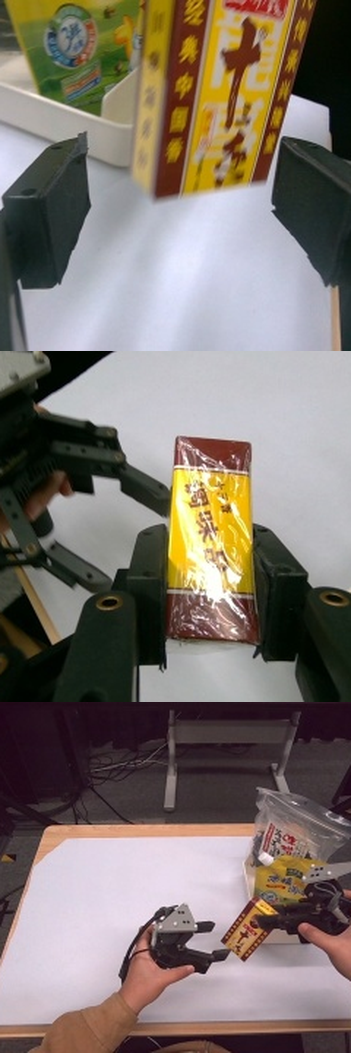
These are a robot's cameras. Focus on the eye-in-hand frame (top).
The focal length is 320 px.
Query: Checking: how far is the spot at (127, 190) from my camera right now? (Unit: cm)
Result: 24.8 cm
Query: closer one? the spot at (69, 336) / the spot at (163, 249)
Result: the spot at (69, 336)
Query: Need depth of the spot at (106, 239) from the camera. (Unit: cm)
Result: 21.4 cm
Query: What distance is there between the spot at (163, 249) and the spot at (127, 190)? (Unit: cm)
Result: 5.7 cm
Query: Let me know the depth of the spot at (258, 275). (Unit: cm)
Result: 21.8 cm
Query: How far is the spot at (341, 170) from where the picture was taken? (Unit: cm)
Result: 7.0 cm
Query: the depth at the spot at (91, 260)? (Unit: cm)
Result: 20.1 cm
